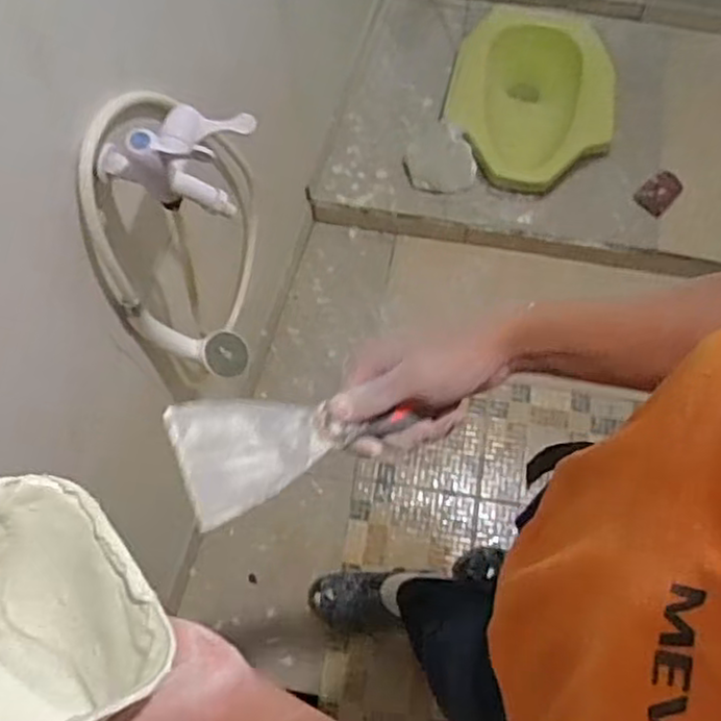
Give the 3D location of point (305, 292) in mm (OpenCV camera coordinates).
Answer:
(-120, -149, 1634)

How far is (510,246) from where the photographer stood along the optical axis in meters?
1.693

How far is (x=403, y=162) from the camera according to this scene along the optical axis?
1.636 meters

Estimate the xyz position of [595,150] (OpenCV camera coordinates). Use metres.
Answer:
(0.531, -0.474, 1.688)

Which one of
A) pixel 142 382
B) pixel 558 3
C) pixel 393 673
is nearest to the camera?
pixel 142 382

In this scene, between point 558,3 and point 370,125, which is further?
point 558,3

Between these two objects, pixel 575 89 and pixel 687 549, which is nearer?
pixel 687 549

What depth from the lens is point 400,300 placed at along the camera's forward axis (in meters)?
1.694

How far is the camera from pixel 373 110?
1.707 metres

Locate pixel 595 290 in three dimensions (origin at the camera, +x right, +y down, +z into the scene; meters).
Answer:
(0.545, -0.163, 1.734)

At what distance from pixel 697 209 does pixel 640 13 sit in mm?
584

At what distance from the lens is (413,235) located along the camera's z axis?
1684mm

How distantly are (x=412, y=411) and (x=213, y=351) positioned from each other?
0.566 meters

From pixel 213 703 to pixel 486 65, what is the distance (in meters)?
1.710

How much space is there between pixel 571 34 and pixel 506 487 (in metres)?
1.109

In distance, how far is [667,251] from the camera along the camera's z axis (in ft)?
5.527

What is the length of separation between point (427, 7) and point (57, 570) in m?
1.792

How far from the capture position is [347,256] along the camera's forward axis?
1.654 m

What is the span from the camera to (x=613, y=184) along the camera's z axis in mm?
1683

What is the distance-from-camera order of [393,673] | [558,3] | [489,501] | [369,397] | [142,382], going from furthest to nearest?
[558,3] > [489,501] > [393,673] > [142,382] > [369,397]

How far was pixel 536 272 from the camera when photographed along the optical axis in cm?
172.6

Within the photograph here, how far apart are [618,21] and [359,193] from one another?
0.835m

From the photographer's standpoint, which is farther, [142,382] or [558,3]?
[558,3]
